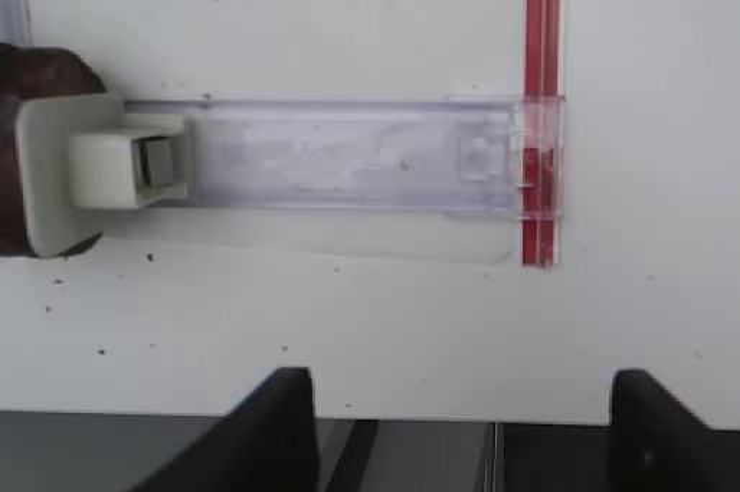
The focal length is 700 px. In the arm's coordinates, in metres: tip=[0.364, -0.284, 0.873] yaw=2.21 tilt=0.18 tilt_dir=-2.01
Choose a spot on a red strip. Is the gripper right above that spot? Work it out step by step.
Red strip: pixel (539, 194)
Where the gripper would land: (491, 254)
Gap right in the picture: about 0.015 m
Gap up in the picture: about 0.020 m
Picture right, in the arm's axes = (cos(yaw), sin(yaw)) = (cos(2.21), sin(2.21)) = (-0.597, 0.803)
Picture up, in the arm's axes = (-sin(yaw), cos(yaw)) = (-0.803, -0.597)
Move = gap right * picture right + gap up * picture up = 0.015 * (-0.597, 0.803) + 0.020 * (-0.803, -0.597) = (-0.025, 0.000) m
Goal = tip + move = (0.364, -0.284) + (-0.025, 0.000) = (0.339, -0.284) m
Distance to move = sqrt((-0.025)^2 + 0.000^2) = 0.025 m
Lined up (within 0.02 m)? 0.025 >= 0.02, so no
